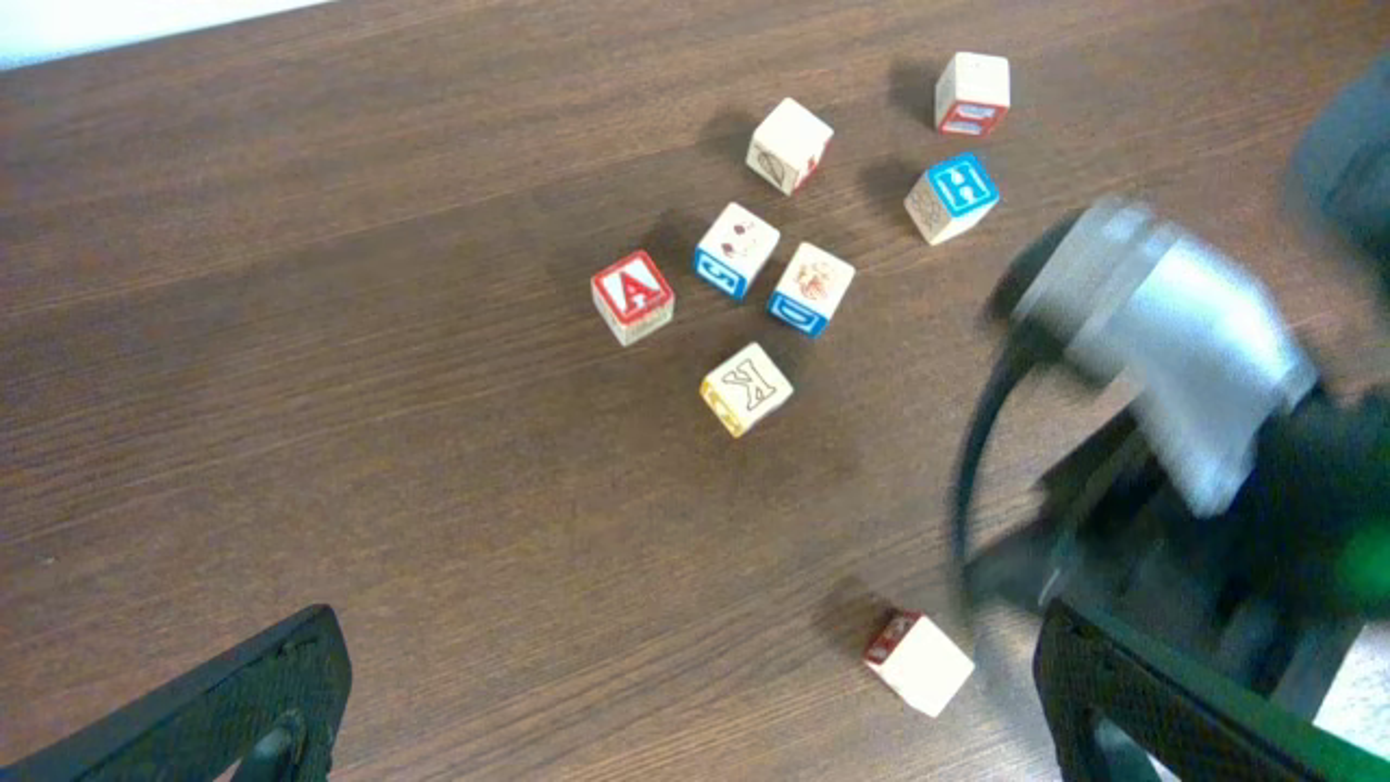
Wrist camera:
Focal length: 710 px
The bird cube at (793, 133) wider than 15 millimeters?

Yes.

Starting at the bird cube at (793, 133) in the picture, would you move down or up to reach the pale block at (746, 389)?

down

